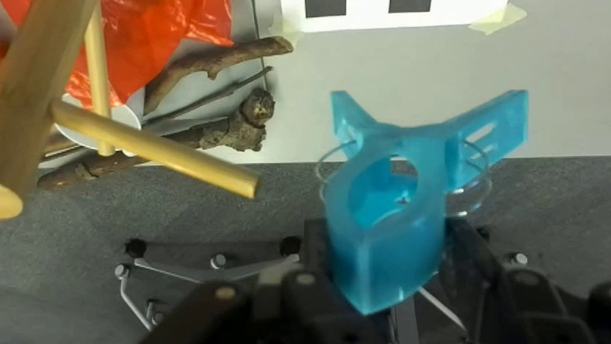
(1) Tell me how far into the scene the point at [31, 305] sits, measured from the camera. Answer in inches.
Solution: 114.0 in
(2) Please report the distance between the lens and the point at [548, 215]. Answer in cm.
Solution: 203.2 cm
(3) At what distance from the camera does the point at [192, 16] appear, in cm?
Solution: 47.3 cm
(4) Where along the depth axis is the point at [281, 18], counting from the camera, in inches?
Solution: 21.0 in
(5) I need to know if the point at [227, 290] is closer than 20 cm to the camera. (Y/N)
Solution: Y
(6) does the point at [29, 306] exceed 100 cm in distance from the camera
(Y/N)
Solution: Y
